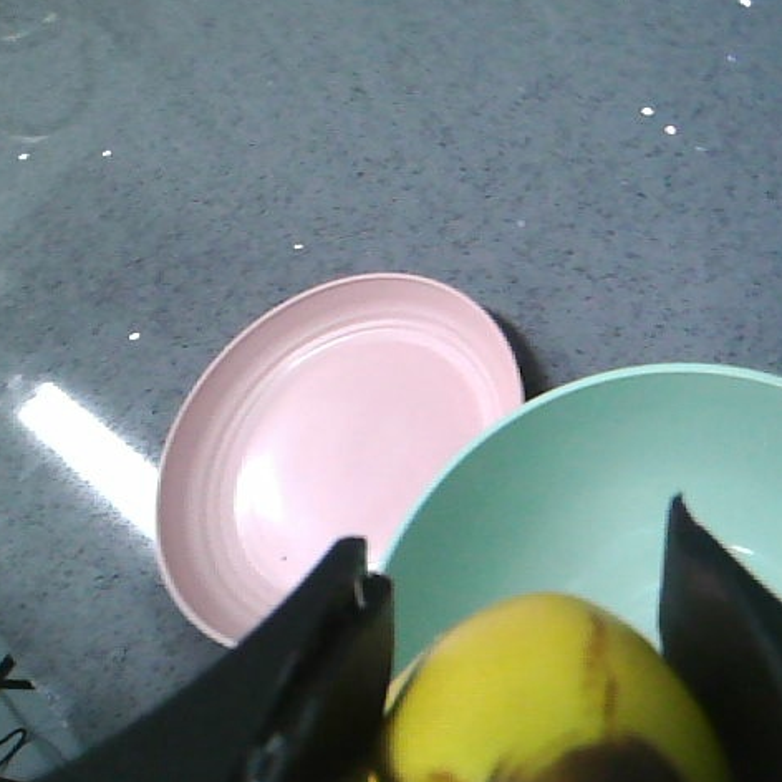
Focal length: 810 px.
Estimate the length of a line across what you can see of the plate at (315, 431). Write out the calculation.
Actual span ≈ 19.7 cm
Edges: (174, 599), (451, 288)
Apparent span = √((451 − 174)² + (599 − 288)²) = 416 px
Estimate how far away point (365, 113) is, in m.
0.547
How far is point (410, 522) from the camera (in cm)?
28.1
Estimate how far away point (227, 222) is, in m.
0.538
